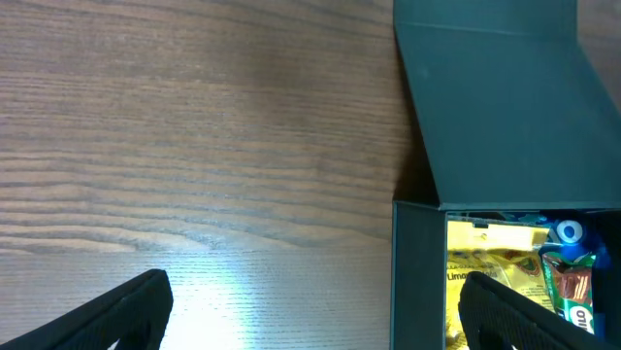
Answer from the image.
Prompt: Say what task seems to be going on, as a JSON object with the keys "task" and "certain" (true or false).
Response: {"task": "picking items from or placing items into an open box", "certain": false}

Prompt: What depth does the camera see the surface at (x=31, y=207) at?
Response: It's 0.25 meters away.

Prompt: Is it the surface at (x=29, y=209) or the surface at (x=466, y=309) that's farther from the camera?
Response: I think the surface at (x=29, y=209).

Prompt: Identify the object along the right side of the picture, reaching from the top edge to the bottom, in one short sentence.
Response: It is a dark open box with its lid folded back and packaged items inside.

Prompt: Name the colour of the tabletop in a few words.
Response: Brown with darker wood grain

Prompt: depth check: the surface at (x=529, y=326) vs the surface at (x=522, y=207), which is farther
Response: The more distant is the surface at (x=522, y=207).

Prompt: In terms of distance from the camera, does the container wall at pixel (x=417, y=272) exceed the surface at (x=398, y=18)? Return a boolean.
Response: False

